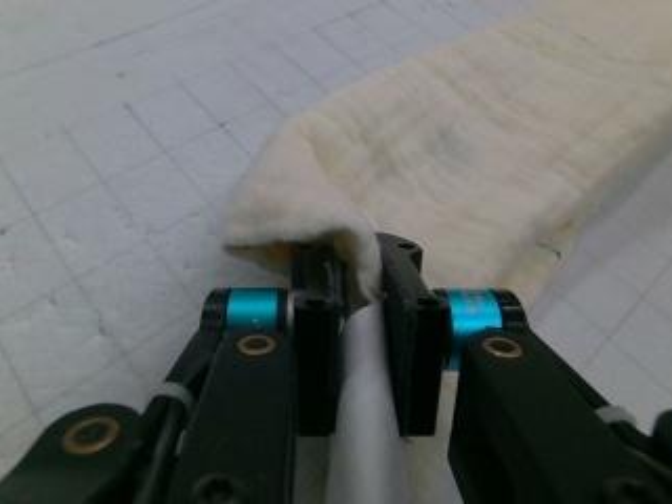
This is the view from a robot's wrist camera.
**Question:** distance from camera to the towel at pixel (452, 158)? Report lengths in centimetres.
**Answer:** approx. 13.9 centimetres

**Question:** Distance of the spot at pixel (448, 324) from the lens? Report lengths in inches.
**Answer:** approx. 3.1 inches

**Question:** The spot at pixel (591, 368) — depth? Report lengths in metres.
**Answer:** approx. 0.117 metres

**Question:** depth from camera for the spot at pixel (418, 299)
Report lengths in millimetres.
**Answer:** approx. 80 millimetres

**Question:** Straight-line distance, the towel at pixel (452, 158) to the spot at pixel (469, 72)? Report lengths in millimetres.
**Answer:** approx. 32 millimetres

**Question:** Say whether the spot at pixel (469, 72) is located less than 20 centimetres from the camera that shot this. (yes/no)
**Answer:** yes

